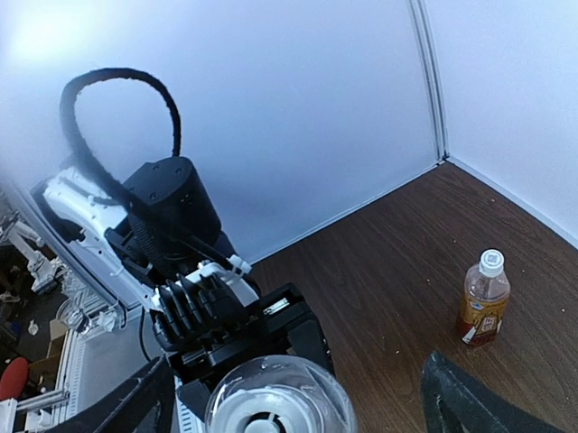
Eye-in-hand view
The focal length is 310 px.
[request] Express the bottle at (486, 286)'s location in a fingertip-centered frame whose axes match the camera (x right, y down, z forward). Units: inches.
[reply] (9.3, 1.3, 8.9)
